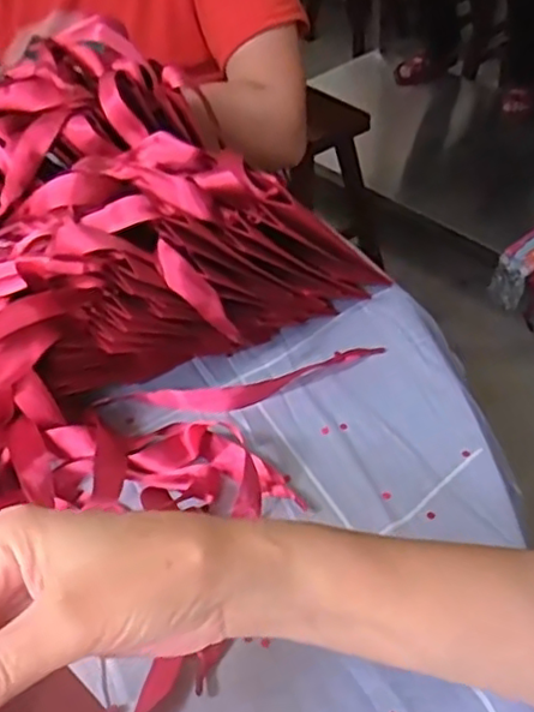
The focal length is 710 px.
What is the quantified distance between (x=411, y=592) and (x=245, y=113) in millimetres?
594

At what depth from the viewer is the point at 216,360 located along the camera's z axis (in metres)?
0.537

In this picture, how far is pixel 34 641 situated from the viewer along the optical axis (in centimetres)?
20.8

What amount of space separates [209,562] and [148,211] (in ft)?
0.980

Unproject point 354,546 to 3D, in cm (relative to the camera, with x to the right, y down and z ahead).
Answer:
(3.4, 7.5, 26.6)

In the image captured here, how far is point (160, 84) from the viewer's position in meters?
0.586

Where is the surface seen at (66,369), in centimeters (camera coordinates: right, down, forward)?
(-12.6, 1.2, 46.3)

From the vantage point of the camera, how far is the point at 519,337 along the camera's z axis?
1.796m

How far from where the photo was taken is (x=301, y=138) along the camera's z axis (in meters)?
0.773

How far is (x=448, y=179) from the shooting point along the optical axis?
230.2cm

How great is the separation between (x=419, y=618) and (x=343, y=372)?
0.257 metres

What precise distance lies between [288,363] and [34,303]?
0.586 ft

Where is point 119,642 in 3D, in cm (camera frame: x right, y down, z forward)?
(-4.6, 9.1, 21.5)

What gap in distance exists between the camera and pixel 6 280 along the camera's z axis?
0.473 m

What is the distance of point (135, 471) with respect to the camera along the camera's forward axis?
1.435 ft

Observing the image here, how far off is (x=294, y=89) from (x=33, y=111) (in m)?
0.301

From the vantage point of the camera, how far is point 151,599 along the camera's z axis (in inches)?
8.69
